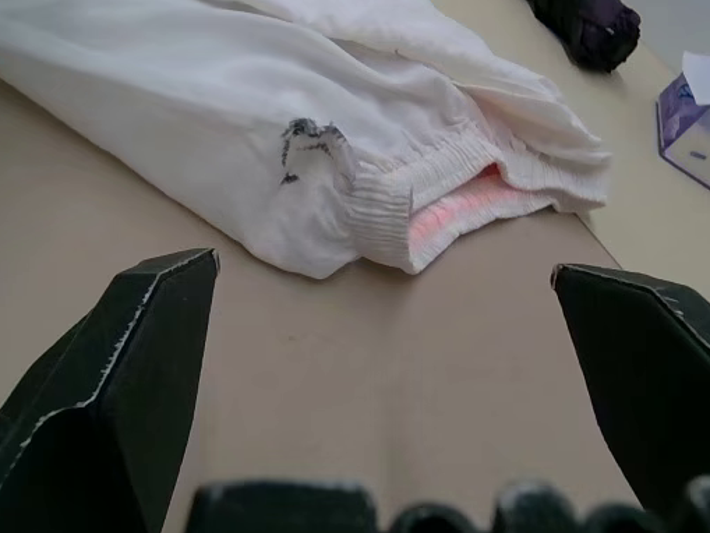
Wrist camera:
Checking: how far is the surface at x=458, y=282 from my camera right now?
About 27.1 centimeters from the camera.

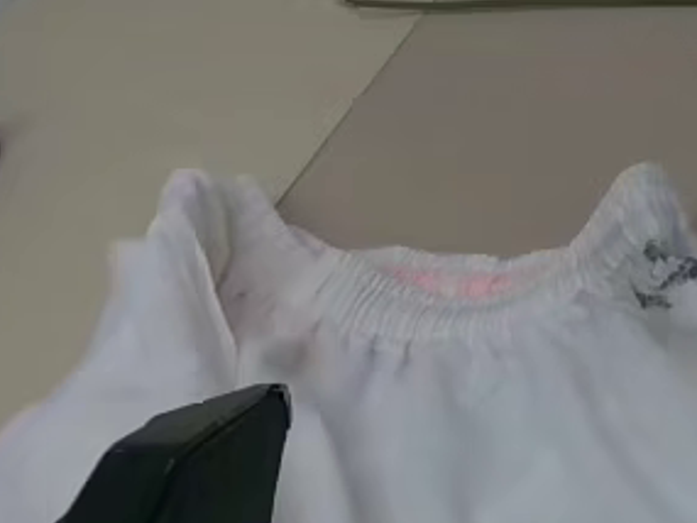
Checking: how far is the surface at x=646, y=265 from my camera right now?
About 28.6 centimeters from the camera.

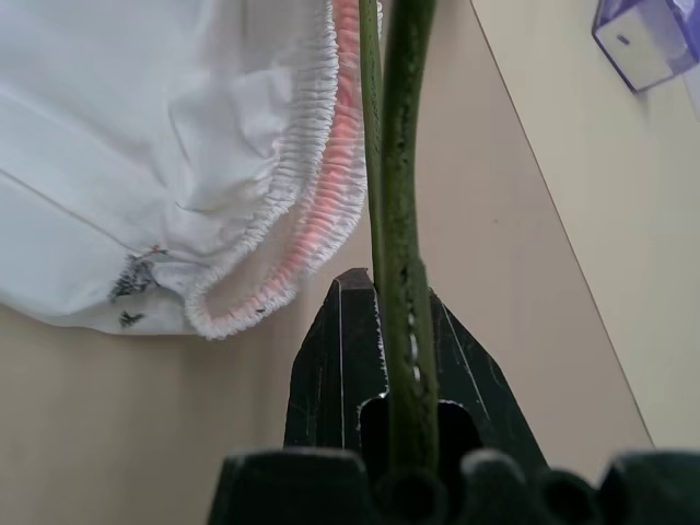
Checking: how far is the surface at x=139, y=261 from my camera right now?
About 13.0 centimeters from the camera.

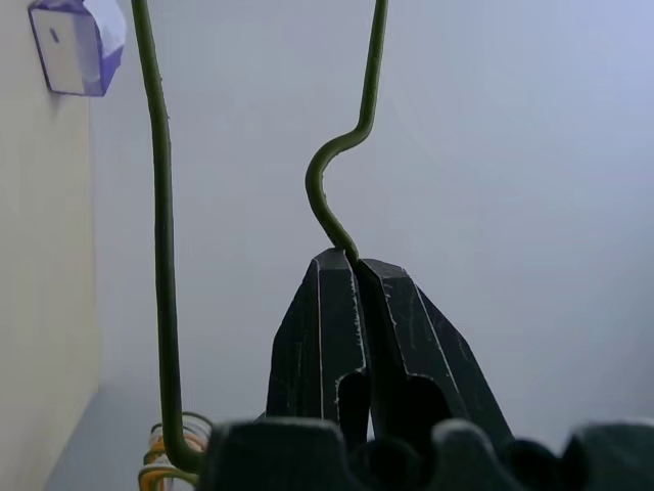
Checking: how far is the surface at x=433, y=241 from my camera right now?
About 65.2 centimeters from the camera.

